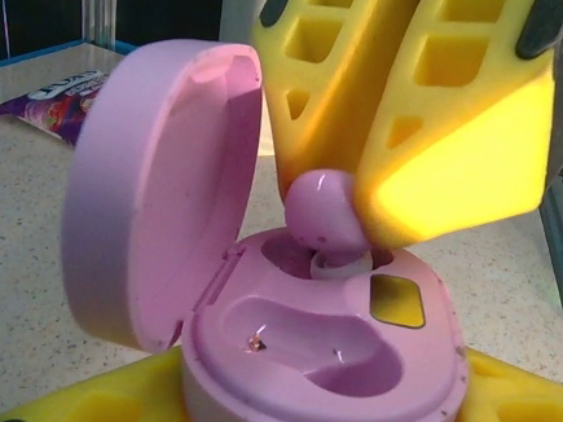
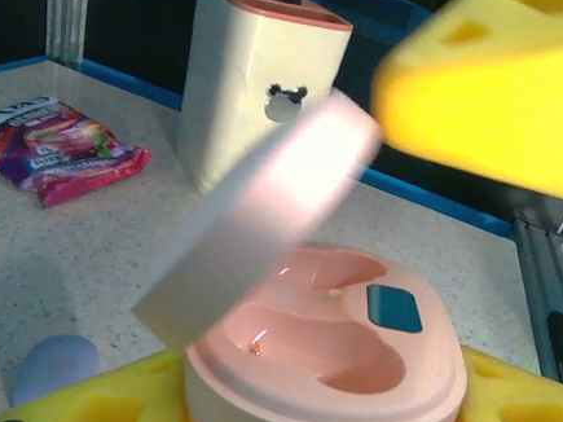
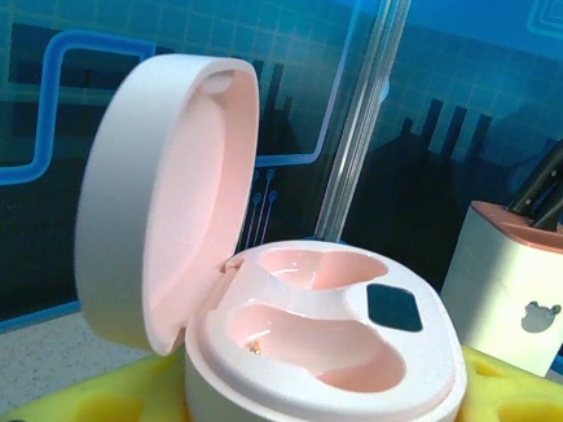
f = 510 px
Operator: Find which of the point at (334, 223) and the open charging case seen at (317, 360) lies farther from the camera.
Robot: the point at (334, 223)
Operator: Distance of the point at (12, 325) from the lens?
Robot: 54.6 cm
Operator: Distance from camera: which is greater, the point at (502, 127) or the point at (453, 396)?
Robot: the point at (502, 127)
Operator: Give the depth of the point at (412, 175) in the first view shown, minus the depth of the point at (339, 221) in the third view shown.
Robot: -87.7 cm
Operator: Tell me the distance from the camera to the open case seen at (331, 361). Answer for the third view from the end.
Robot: 6.8 cm
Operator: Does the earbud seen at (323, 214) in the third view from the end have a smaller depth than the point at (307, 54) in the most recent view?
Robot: yep
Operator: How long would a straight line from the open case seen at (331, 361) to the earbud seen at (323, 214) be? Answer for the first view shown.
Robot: 2.4 cm
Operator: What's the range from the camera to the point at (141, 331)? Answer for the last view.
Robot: 6.4 cm
